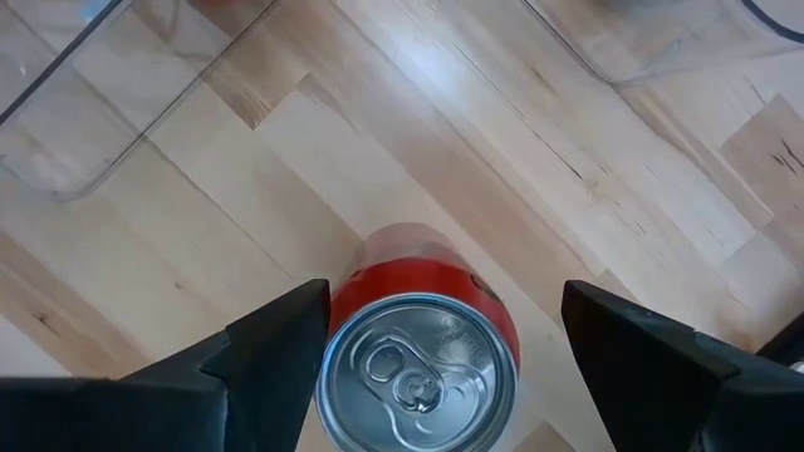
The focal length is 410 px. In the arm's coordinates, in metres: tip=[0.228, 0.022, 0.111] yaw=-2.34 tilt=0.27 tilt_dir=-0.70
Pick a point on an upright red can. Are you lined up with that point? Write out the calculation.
Upright red can: pixel (421, 345)
Spot straight below the gripper: (446, 297)
Error right in the image: about -0.007 m
Error up in the image: about -0.013 m
Image right, in the arm's axes = (cos(yaw), sin(yaw)) = (cos(-2.34), sin(-2.34)) = (-0.696, -0.718)
Image up, in the arm's axes = (-sin(yaw), cos(yaw)) = (0.718, -0.696)
Move = error right * image right + error up * image up = -0.007 * (-0.696, -0.718) + (-0.013) * (0.718, -0.696) = (-0.004, 0.014) m
New position = tip + move = (0.228, 0.022) + (-0.004, 0.014) = (0.224, 0.036) m
Distance to move = sqrt((-0.004)^2 + 0.014^2) = 0.015 m
Lined up (within 0.02 m)? 0.015 < 0.02, so yes
